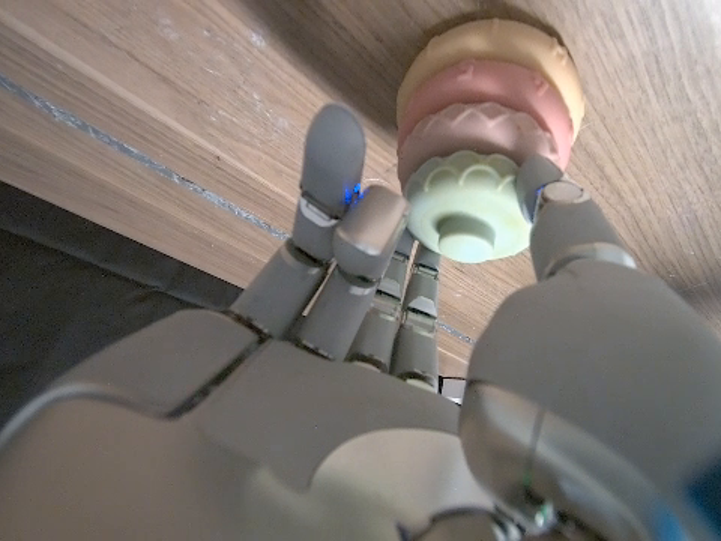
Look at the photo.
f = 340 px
Q1. Looking at this photo, what's the depth of the point at (487, 119) in centimetres?
A1. 12.2 cm.

Q2. From where this photo was taken, how far away is the point at (391, 56) in centimetres?
A2. 16.9 cm.

Q3. Depth estimate for the point at (457, 126), please. (in centimetres)
A3. 12.5 cm.

Q4. dist the point at (448, 241) to the point at (86, 352) in centimetres?
A4. 52.1 cm.

Q5. Determine whether the point at (68, 53) or the point at (86, 352) is closer to the camera.
A5. The point at (68, 53).

Q6. Say whether the point at (448, 241) sits closer to the lens than the point at (152, 272) does. True or false?
A6. True.

